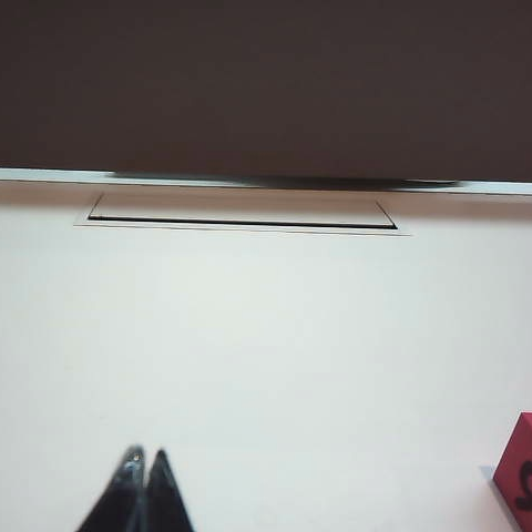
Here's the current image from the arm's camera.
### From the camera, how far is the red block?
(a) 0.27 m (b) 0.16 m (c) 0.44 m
(a) 0.27 m

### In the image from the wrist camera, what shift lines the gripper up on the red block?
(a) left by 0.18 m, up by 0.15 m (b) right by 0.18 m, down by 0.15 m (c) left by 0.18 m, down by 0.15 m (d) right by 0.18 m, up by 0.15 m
(b) right by 0.18 m, down by 0.15 m

